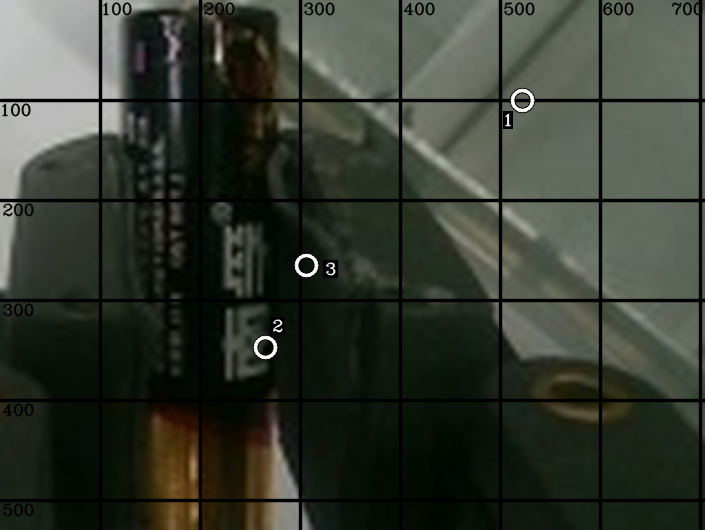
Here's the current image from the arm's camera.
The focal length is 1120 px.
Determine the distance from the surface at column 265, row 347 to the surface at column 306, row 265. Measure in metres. 0.012 meters
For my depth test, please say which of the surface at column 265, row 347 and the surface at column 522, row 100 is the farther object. The surface at column 522, row 100
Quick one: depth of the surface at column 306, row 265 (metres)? 0.091 meters
